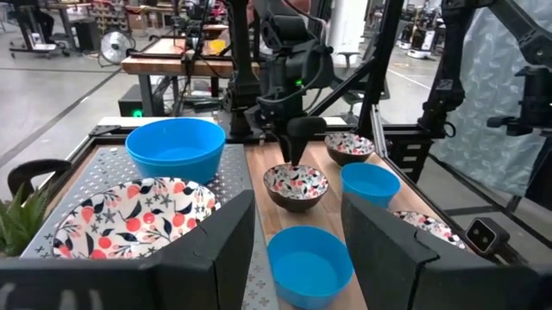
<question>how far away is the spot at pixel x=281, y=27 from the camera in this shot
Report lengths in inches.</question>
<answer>19.1 inches or so.</answer>
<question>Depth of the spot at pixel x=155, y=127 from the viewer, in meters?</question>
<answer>Looks like 0.386 meters.</answer>
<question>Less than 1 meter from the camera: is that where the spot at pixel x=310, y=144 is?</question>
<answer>Yes.</answer>
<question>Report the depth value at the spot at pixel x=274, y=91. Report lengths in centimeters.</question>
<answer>51.4 centimeters.</answer>
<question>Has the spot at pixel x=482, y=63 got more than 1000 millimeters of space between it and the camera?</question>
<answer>Yes.</answer>
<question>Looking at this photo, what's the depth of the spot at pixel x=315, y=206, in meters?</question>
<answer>Roughly 0.565 meters from the viewpoint.</answer>
